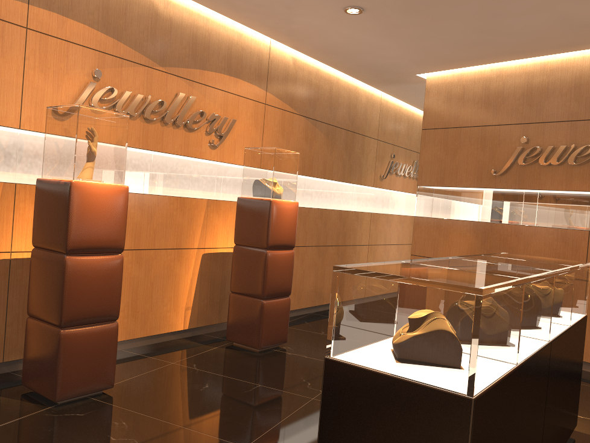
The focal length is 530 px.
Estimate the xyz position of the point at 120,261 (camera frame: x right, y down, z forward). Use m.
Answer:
(-1.24, 0.28, 3.81)

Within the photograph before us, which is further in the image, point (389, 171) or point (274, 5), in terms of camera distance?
point (389, 171)

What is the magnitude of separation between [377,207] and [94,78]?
5244 millimetres

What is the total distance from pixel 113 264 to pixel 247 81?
293 cm

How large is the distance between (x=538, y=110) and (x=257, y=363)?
4.11m

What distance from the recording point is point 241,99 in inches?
230

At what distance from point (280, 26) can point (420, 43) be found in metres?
1.52

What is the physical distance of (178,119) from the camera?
201 inches

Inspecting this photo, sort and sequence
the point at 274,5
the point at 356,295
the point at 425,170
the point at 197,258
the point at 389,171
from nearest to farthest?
the point at 356,295, the point at 274,5, the point at 197,258, the point at 425,170, the point at 389,171

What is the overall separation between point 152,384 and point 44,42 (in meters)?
2.73

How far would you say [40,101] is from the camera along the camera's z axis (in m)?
4.06

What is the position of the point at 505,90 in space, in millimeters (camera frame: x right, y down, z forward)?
(2464, -1527, 6268)

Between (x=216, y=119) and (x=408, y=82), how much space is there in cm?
328

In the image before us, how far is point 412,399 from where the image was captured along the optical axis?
1.95 metres

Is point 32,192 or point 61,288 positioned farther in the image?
point 32,192

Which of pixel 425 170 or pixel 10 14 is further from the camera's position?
pixel 425 170

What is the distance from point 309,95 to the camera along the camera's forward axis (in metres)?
6.86

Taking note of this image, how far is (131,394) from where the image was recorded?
3859mm

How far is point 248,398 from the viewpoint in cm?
397

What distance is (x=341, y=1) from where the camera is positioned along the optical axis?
188 inches

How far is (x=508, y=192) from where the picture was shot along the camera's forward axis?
6.20m

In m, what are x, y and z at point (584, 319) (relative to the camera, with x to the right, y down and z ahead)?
(2.02, 0.68, 3.75)

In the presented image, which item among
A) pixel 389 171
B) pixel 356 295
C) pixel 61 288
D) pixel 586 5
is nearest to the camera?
pixel 356 295
